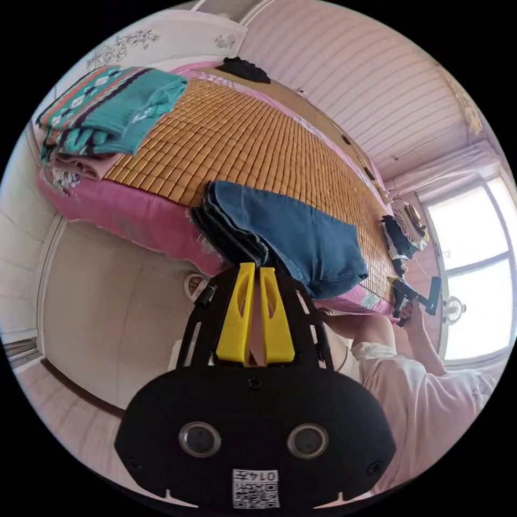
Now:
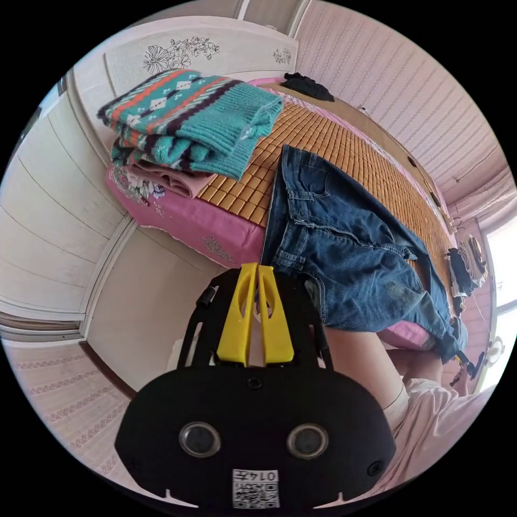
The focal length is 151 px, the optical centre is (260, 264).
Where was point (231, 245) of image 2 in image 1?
[135, 218]
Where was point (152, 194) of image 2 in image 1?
[70, 184]
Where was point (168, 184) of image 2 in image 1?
[81, 171]
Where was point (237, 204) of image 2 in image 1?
[138, 178]
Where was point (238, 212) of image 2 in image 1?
[139, 186]
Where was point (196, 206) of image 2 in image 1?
[104, 187]
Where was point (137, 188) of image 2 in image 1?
[59, 181]
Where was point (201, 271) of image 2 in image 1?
[129, 261]
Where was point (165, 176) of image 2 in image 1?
[79, 164]
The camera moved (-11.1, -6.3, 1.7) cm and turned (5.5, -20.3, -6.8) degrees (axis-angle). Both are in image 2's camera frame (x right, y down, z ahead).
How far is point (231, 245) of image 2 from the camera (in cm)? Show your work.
In image 1: (135, 218)
Lens distortion: too large to triangulate
Depth ≈ 40.9 cm
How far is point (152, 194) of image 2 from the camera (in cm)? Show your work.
In image 1: (70, 184)
Lens distortion: too large to triangulate
Depth ≈ 37.4 cm
